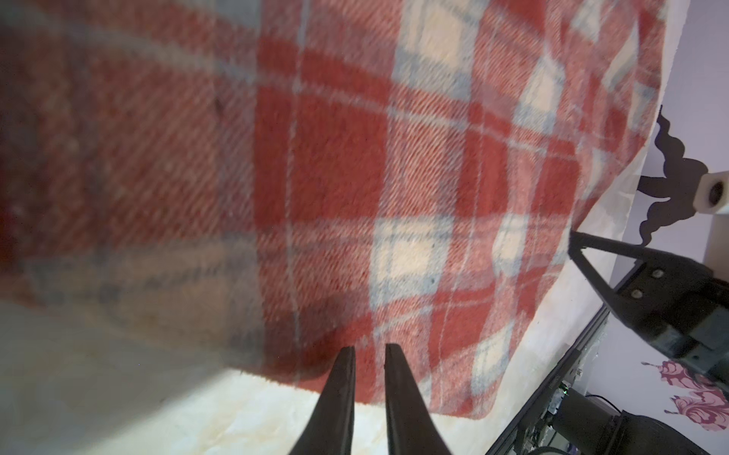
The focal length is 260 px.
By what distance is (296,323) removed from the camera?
98 millimetres

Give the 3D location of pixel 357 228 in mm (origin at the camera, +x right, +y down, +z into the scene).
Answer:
(-4, 4, 97)

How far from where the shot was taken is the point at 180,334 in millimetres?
80

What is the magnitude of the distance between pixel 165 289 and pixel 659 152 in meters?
0.724

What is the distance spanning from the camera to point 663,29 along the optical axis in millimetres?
260

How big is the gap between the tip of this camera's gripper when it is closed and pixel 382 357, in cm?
3.6

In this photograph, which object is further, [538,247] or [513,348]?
[513,348]

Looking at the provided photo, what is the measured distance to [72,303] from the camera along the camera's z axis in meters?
0.064

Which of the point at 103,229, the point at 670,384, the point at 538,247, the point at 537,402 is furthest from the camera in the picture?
the point at 670,384

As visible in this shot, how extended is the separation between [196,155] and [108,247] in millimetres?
30

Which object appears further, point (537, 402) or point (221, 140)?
point (537, 402)

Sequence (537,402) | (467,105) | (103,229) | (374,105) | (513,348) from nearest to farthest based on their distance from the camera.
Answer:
(103,229)
(374,105)
(467,105)
(513,348)
(537,402)

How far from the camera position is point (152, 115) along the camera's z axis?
60mm

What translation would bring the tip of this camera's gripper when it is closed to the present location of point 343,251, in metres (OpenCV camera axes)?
(-0.009, -0.039, 0.003)

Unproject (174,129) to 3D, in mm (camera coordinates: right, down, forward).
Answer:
(-49, -20, 63)

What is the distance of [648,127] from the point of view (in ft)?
1.040

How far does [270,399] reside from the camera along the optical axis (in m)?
0.105

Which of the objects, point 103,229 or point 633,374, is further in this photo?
point 633,374

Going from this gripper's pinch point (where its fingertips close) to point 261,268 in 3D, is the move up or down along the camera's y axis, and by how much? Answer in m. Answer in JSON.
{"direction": "up", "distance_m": 0.035}

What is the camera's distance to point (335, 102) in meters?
0.078

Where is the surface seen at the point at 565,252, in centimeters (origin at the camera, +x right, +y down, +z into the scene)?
(18.5, 3.1, 23.7)

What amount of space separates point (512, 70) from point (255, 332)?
0.155 m

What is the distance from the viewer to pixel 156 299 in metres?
0.073

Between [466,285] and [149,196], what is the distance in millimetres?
147

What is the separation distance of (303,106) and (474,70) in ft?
0.256

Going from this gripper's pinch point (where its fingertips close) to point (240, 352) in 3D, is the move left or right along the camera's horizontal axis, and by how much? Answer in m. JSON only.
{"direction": "left", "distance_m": 0.045}

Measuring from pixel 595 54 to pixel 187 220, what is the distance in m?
0.260
